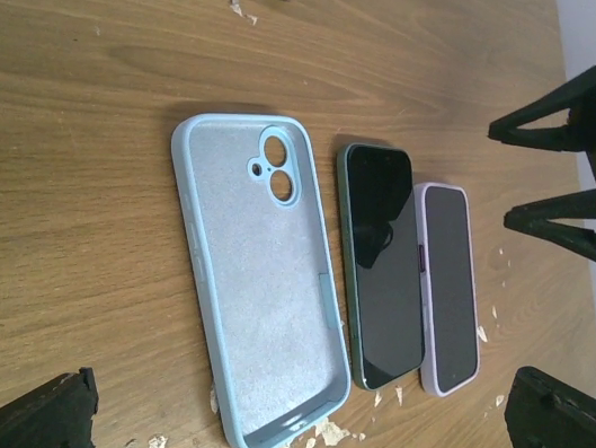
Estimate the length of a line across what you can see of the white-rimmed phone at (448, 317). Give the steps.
Actual size: about 15.0 cm
Edge pixels: (443, 184), (451, 392)
Size in the image = sqrt((451 - 443)^2 + (392 - 184)^2) = 208 px
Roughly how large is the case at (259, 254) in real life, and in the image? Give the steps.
Actual size: about 15.1 cm
Edge pixels: (235, 114), (292, 438)
Size in the image = sqrt((292 - 235)^2 + (438 - 114)^2) = 329 px
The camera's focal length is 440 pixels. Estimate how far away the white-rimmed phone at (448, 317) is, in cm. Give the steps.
Distance = focal length * actual size / size in the image = 440 * 15.0 / 208 = 31.7 cm
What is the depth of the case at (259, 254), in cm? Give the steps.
Distance = focal length * actual size / size in the image = 440 * 15.1 / 329 = 20.2 cm
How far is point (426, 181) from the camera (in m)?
0.336
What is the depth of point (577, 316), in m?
0.607
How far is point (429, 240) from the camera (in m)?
0.306
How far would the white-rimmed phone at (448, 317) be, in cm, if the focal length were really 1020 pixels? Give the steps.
Distance = focal length * actual size / size in the image = 1020 * 15.0 / 208 = 73.6 cm
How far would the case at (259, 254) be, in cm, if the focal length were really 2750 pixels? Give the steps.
Distance = focal length * actual size / size in the image = 2750 * 15.1 / 329 = 126.2 cm
